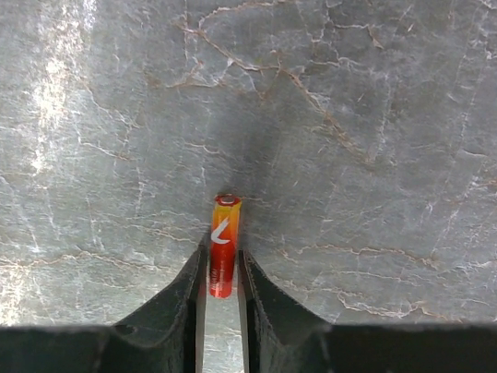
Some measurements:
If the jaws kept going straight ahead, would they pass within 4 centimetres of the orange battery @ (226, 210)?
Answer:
yep
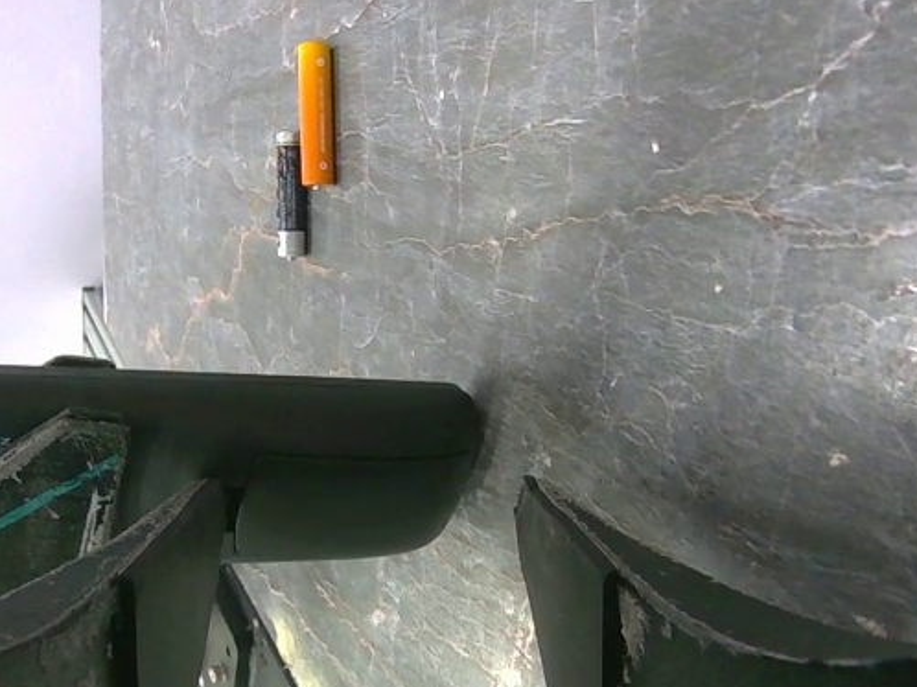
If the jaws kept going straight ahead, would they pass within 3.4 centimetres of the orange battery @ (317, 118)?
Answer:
yep
